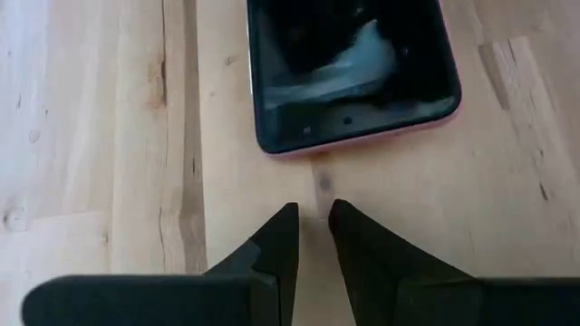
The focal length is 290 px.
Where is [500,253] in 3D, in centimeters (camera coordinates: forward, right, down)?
(9.7, 6.9, 2.9)

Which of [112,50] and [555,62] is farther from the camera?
[112,50]

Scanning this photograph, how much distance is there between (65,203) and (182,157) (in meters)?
0.061

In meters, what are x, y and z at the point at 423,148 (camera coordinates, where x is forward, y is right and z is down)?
(0.109, 0.049, -0.007)

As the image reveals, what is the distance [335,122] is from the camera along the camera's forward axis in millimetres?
105

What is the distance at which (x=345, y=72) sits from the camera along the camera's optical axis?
107 millimetres

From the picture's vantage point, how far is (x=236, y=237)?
11.5cm

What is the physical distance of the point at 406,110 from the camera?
100 millimetres

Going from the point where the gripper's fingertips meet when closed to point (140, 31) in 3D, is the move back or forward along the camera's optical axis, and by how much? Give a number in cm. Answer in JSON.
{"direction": "forward", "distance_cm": 3.8}

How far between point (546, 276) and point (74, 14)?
0.792 feet

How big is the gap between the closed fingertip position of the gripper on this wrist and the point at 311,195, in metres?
0.009

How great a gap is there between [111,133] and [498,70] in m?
0.167

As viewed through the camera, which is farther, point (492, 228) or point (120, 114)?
point (120, 114)

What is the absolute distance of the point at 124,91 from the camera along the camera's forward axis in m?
0.141

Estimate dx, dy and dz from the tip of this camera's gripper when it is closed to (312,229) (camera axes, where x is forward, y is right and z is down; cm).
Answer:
(0.0, -0.3, 0.5)

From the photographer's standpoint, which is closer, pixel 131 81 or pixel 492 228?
pixel 492 228

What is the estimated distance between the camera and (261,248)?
0.069 metres

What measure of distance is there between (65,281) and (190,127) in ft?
0.334

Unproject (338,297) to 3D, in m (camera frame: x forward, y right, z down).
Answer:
(0.103, 0.016, 0.046)

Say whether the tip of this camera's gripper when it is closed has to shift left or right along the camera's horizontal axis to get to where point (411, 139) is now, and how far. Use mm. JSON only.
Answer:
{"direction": "right", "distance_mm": 35}

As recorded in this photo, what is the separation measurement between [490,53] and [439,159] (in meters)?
0.047

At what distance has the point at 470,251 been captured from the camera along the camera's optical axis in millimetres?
98

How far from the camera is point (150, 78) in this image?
0.139 metres

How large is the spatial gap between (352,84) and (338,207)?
4.4 cm

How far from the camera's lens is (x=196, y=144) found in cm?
12.7
